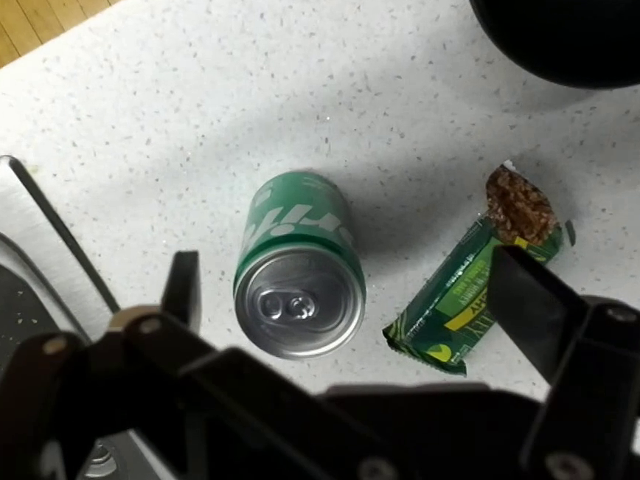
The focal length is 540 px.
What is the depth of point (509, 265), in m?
0.15
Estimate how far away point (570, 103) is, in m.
0.28
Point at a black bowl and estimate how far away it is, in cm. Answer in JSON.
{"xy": [594, 14], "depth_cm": 25.8}
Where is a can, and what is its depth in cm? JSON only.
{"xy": [299, 285], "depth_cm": 22.5}
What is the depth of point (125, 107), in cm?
30.5
